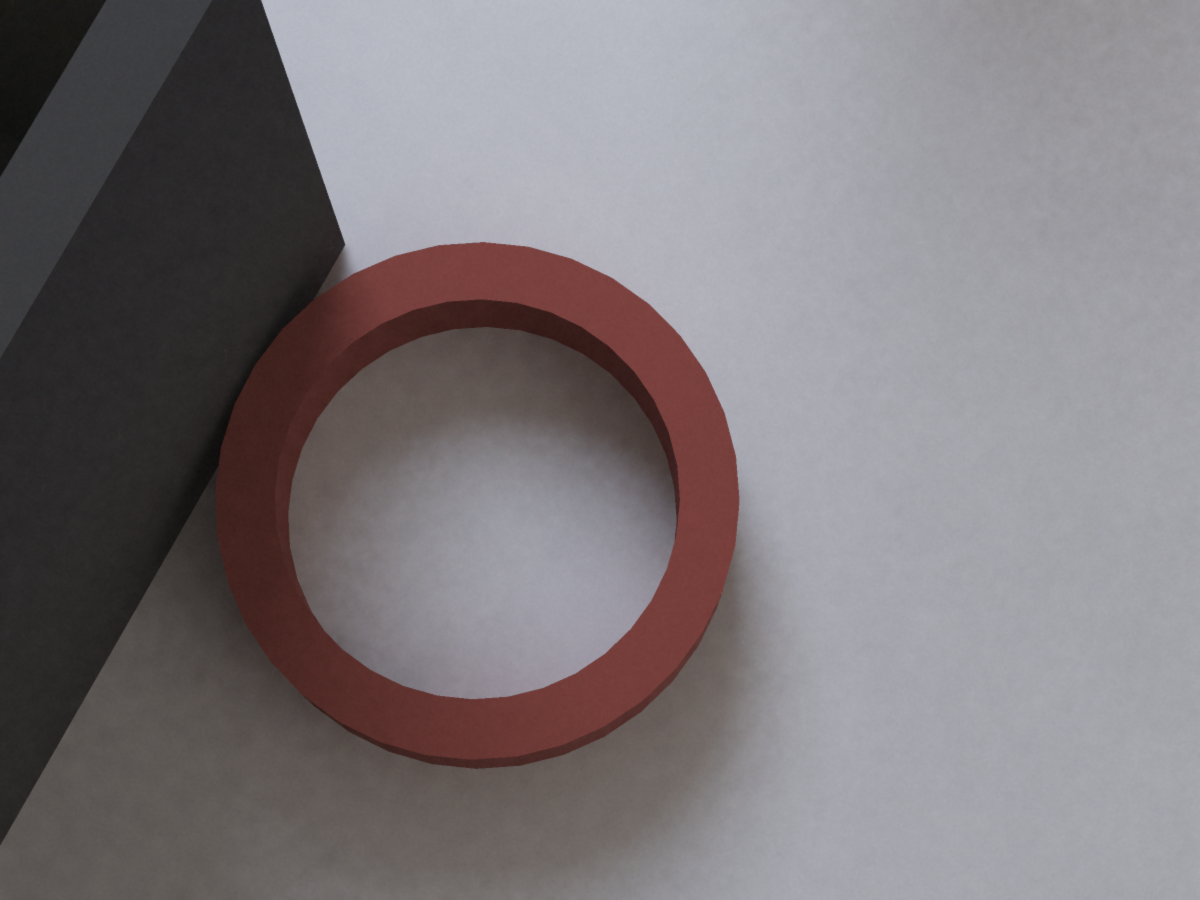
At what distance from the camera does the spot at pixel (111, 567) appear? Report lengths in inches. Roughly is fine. 21 inches
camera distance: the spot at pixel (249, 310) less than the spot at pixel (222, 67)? no
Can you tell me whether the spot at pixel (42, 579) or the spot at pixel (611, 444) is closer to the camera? the spot at pixel (42, 579)
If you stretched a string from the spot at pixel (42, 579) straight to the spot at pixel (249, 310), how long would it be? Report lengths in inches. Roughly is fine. 3 inches
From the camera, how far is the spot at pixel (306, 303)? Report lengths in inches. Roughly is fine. 23 inches
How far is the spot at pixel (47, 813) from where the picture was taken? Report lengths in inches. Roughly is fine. 22 inches
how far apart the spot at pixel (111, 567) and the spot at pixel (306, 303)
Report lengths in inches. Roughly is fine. 3 inches
